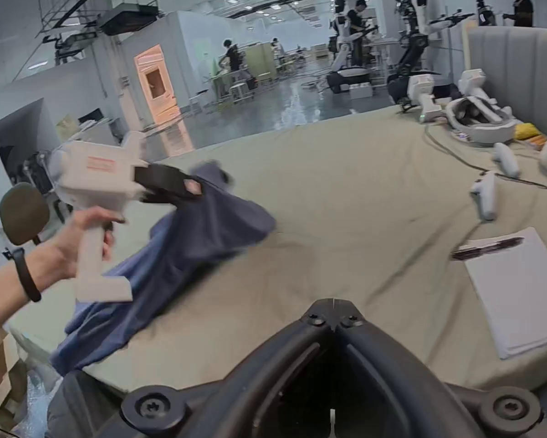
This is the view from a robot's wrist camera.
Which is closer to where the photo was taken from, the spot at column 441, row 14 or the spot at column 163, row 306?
Pretty sure it's the spot at column 163, row 306.
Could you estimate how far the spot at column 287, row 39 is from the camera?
The depth is 5.95 m.
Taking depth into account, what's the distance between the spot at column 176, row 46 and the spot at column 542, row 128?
Around 7.58 m.
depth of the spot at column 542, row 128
Roughly 0.46 m from the viewpoint.
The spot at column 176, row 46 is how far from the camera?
It's about 5.65 m away.
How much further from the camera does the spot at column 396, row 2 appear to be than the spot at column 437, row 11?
Close to 1.57 m.
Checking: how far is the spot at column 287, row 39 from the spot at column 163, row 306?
Roughly 7.44 m.
